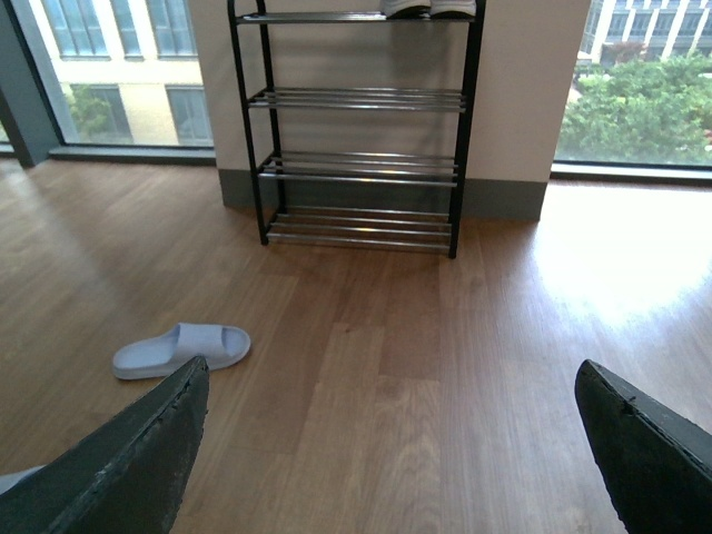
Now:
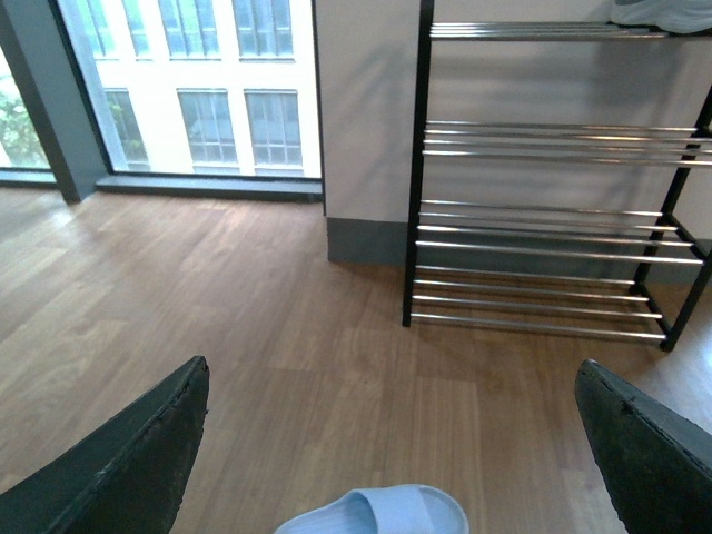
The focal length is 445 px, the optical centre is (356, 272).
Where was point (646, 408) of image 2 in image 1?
on the gripper
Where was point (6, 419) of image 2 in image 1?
out of view
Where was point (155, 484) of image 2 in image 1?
on the gripper
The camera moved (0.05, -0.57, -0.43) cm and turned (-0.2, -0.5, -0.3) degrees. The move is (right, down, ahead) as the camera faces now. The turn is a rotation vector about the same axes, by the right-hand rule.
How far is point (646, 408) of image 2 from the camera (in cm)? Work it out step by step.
Same point in image 1: it moves with the camera, so can't triangulate
Depth ≈ 8.0 cm
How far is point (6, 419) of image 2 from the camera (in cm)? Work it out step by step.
Same point in image 1: out of view, so can't triangulate
Depth ≈ 72.9 cm
